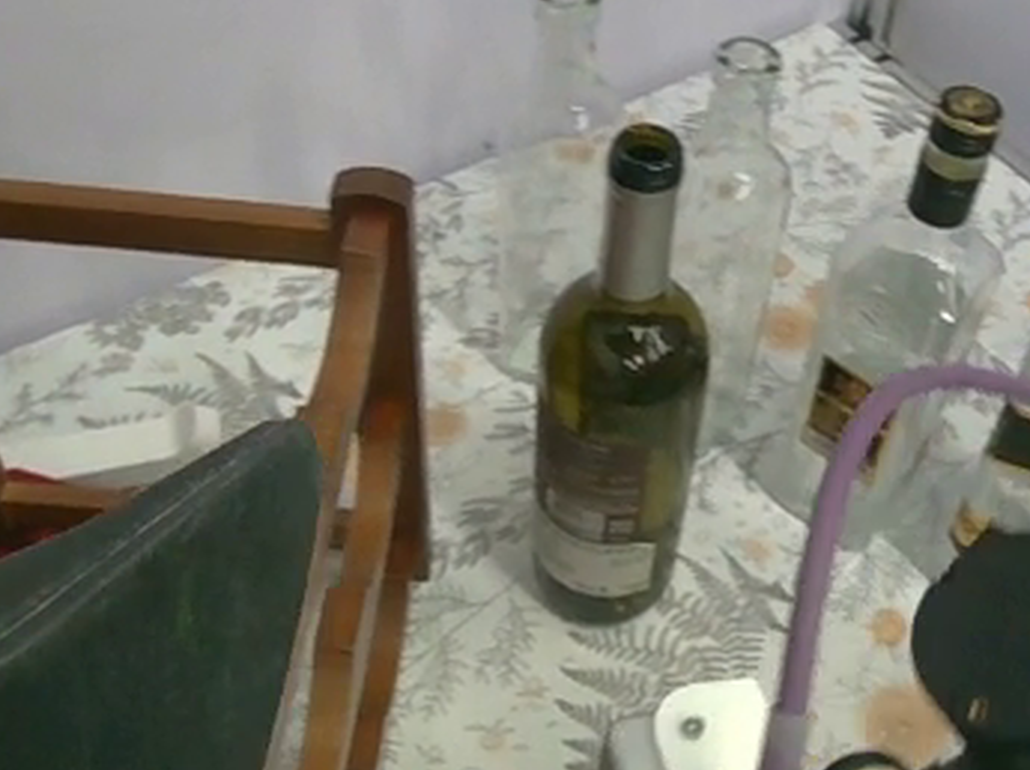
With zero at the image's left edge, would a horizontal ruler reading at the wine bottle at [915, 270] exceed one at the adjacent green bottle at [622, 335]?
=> Yes.
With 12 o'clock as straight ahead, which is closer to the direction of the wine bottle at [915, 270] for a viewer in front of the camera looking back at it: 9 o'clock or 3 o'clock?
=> 9 o'clock.
